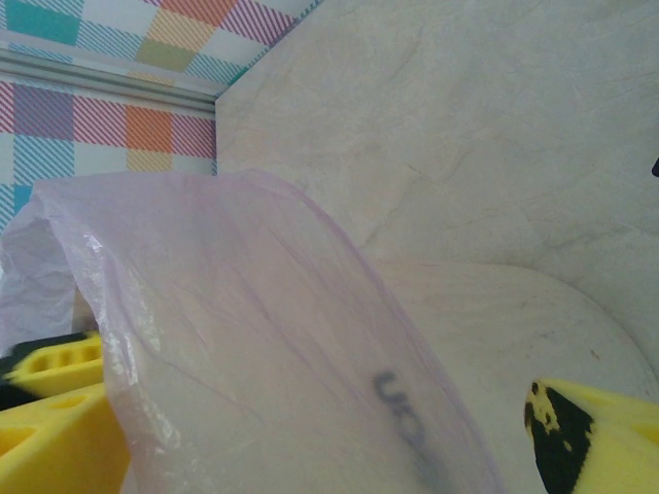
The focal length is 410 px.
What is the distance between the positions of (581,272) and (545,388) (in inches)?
9.69

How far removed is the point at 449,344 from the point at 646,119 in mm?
228

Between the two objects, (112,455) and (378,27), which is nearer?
(112,455)

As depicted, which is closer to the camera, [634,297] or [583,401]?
[583,401]

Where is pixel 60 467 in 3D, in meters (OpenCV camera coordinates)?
(-0.045, 0.037, 0.068)

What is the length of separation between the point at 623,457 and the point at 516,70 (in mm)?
335

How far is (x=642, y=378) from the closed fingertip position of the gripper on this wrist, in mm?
269

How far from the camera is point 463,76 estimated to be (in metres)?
0.36

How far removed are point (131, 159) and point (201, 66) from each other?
227mm

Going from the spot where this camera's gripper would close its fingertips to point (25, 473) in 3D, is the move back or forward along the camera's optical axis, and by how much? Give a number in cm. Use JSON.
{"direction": "back", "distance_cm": 3.2}

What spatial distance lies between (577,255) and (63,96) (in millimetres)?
837

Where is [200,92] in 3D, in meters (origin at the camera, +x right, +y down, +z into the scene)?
(-0.259, -0.327, 0.841)

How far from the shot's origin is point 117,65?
2.371ft

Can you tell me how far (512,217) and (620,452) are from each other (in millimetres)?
292

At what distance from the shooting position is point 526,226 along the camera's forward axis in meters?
0.32

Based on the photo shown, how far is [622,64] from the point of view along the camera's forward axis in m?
0.27

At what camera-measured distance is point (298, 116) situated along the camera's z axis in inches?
23.08

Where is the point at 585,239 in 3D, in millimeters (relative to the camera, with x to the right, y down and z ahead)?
(186, -7, 287)

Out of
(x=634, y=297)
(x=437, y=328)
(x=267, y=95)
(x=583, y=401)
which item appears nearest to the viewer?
(x=583, y=401)

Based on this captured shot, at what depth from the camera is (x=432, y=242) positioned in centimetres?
39.5

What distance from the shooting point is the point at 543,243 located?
310 millimetres

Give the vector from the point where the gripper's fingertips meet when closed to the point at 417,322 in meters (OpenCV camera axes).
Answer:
(0.093, 0.040, 0.317)

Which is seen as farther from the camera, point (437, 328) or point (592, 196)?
point (437, 328)

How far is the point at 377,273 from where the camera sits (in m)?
0.45

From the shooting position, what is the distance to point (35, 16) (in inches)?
22.97

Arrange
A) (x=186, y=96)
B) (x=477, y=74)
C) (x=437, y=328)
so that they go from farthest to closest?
(x=186, y=96), (x=437, y=328), (x=477, y=74)

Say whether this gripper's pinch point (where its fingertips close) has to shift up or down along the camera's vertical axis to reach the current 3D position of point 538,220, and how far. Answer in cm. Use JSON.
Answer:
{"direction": "up", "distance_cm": 5.7}
